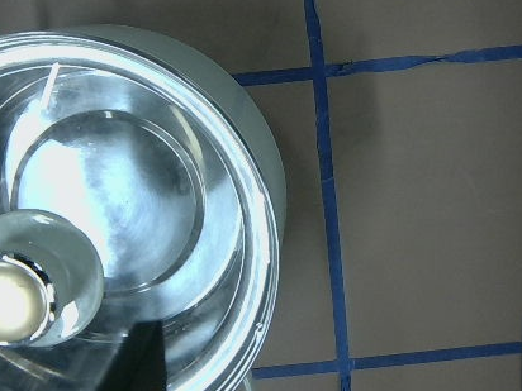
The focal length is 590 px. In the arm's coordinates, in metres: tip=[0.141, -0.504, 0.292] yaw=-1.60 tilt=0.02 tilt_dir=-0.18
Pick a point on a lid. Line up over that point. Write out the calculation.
Lid: pixel (71, 127)
Going straight down, the gripper lands at: (311, 166)
Error right in the picture ~ -0.166 m
Error up in the picture ~ 0.037 m
Picture right, in the arm's axes = (cos(yaw), sin(yaw)) = (cos(-1.60), sin(-1.60)) = (-0.029, -1.000)
Picture up, in the arm's axes = (-sin(yaw), cos(yaw)) = (1.000, -0.029)
Move = error right * picture right + error up * picture up = -0.166 * (-0.029, -1.000) + 0.037 * (1.000, -0.029) = (0.042, 0.165) m
Target = tip + move = (0.141, -0.504) + (0.042, 0.165) = (0.183, -0.339) m
Distance to move = sqrt(0.042**2 + 0.165**2) = 0.170 m
Lined up to begin with (within 0.02 m)? 0.170 >= 0.02, so no
